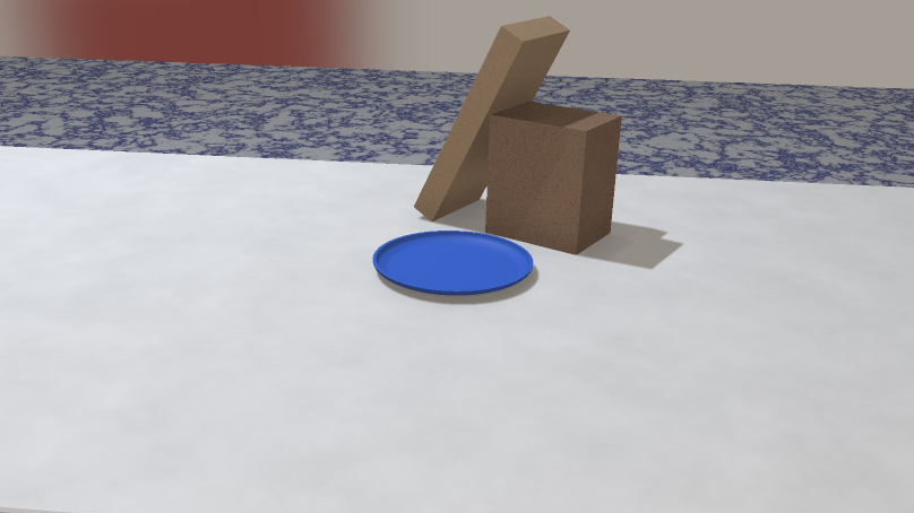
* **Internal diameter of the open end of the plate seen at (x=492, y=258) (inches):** 5.8 inches
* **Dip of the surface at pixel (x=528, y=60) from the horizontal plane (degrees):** 63°
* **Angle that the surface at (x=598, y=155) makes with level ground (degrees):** 90°
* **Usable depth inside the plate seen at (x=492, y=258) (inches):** 0.3 inches
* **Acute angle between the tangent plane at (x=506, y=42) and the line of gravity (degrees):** 0°
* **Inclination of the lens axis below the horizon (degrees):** 22°
